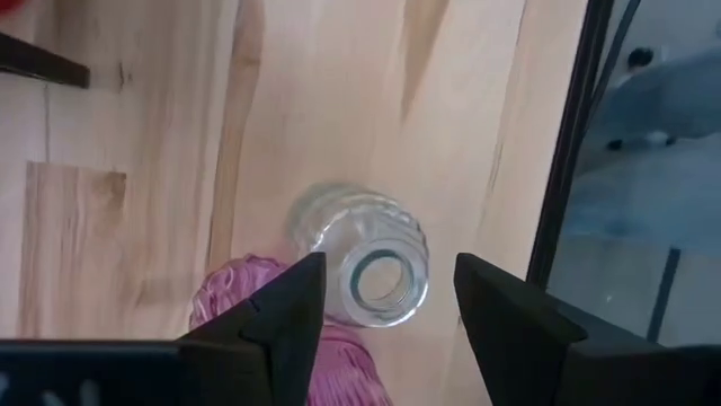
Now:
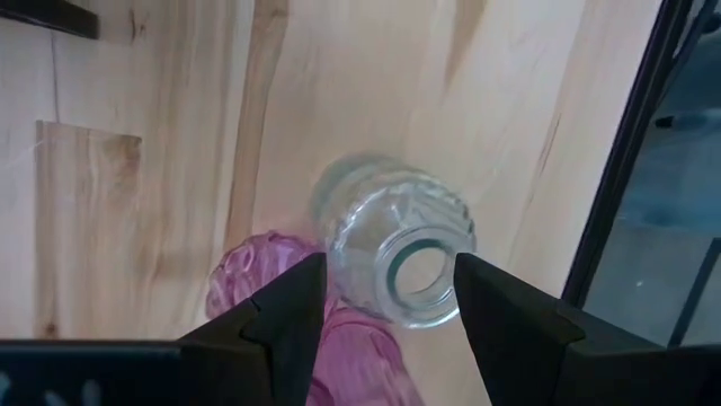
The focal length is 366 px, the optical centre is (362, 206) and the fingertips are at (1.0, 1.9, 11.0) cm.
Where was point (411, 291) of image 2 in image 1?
[375, 297]
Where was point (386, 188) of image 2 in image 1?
[348, 209]
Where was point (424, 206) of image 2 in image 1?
[381, 223]
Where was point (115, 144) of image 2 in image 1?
[102, 181]
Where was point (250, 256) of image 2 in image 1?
[231, 276]
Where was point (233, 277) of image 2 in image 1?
[216, 296]
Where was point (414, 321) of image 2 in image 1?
[378, 322]
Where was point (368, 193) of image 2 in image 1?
[333, 214]
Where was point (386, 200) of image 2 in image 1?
[349, 219]
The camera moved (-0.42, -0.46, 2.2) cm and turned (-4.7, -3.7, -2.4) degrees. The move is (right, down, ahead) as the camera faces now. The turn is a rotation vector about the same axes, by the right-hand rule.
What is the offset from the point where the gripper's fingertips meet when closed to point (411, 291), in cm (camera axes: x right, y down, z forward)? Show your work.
Match in image 1: (375, 297)
Lens distortion: small
Without the rotation = (375, 297) rotated by (4.7, 3.7, 2.4) degrees = (395, 267)
Shift in y = 267 - 291 = -24 px
Pixels from centre = 267 - 206 = 61 px
Depth = (focal length · move down - pixels from centre · move ahead) / shift = (366 · (-0.46) - 61 · 2.2) / (-24) = (-168.36 - 134.2) / (-24) = -302.56 / (-24) = 12.6 cm
Right of the camera = (x - centre x) · depth / focal length = (411 - 362) · 12.6 / 366 = 1.7 cm
Down from the camera = (y - centre y) · depth / focal length = (291 - 206) · 12.6 / 366 = 2.9 cm
From the fingertips = (right, down, depth) - fingertips = (1.7, 2.9, 12.6) - (1.0, 1.9, 11.0) = (0.7, 1.0, 1.6) cm
Is that point where the fingertips would close? maybe
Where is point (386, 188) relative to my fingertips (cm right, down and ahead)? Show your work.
Match in image 1: (348, 209)
Lens distortion: small
Without the rotation = (348, 209) rotated by (4.7, 3.7, 2.4) degrees = (372, 179)
Shift in x = 372 - 386 = -14 px
Pixels from centre = 372 - 362 = 10 px
Depth = (focal length · move right - pixels from centre · move ahead) / shift = (366 · (-0.42) - 10 · 2.2) / (-14) = (-153.72 - 22) / (-14) = -175.72 / (-14) = 12.6 cm
Right of the camera = (x - centre x) · depth / focal length = (386 - 362) · 12.6 / 366 = 0.8 cm
Down from the camera = (y - centre y) · depth / focal length = (188 - 206) · 12.6 / 366 = -0.6 cm
From the fingertips = (right, down, depth) - fingertips = (0.8, -0.6, 12.6) - (1.0, 1.9, 11.0) = (-0.2, -2.5, 1.6) cm
Is that point where the fingertips would close? no
